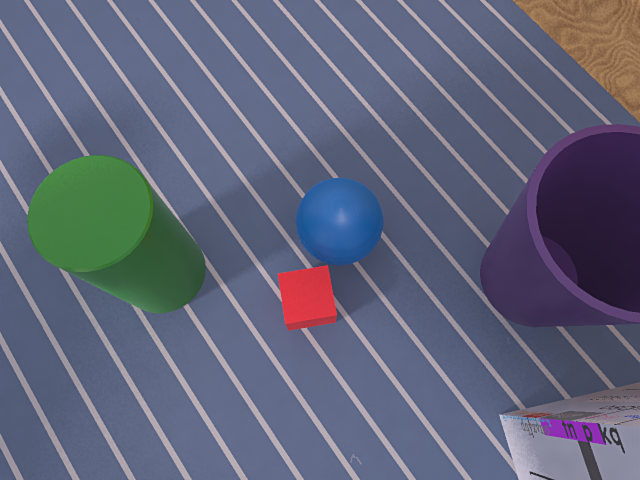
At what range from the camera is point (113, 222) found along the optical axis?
6.44 inches

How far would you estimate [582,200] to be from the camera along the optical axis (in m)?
0.212

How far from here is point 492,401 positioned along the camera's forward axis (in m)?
0.226

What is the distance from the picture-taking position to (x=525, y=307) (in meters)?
0.201

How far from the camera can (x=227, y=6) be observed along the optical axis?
0.953ft

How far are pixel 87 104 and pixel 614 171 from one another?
0.253 meters

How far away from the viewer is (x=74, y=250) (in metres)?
0.161

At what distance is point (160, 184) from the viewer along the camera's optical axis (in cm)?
25.7

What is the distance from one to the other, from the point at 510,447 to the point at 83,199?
196 millimetres

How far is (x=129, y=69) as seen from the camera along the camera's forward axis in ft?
0.911

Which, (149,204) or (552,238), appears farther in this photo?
(552,238)

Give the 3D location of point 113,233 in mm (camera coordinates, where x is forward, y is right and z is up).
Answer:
(162, -66, 2)

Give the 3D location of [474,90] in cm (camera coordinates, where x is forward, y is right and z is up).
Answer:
(27.4, 8.4, 8.1)

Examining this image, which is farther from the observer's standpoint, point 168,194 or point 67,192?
point 168,194

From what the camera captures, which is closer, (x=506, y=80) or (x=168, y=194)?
(x=168, y=194)

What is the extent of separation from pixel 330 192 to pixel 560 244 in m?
0.116

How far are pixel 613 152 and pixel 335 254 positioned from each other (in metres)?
0.112
